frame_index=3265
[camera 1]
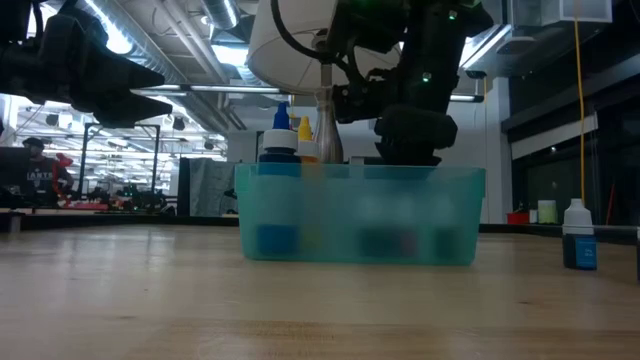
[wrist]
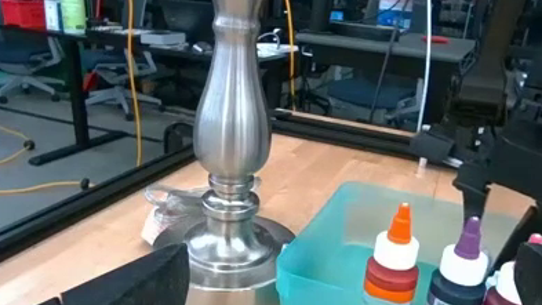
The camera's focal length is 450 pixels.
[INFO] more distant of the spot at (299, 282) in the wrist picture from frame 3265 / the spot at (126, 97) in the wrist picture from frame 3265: The spot at (126, 97) in the wrist picture from frame 3265
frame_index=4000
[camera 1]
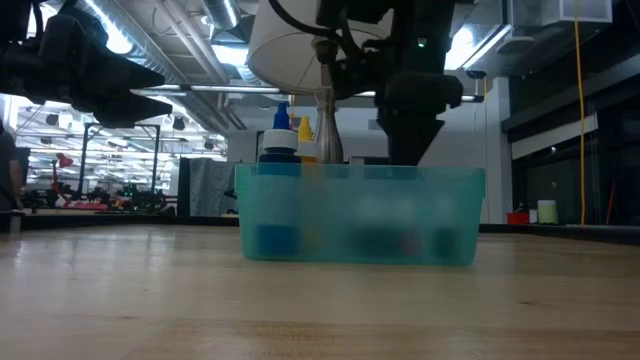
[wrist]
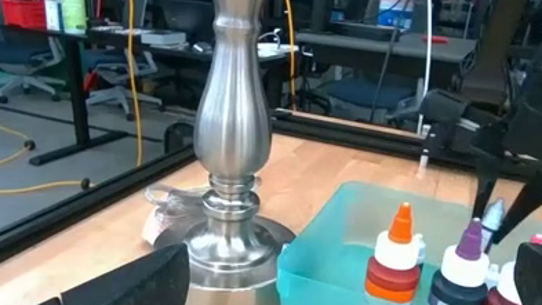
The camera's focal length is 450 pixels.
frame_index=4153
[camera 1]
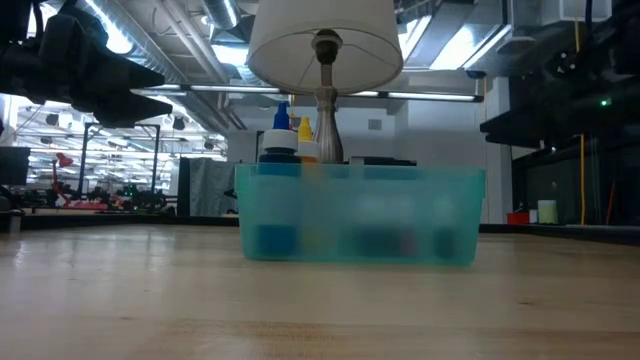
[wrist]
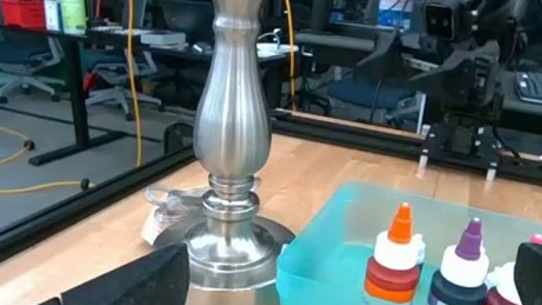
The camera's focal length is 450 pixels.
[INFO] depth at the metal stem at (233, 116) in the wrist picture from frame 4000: 0.3 m
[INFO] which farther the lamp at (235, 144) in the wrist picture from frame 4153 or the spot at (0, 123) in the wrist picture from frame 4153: The spot at (0, 123) in the wrist picture from frame 4153
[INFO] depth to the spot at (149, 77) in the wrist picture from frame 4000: 3.8 m
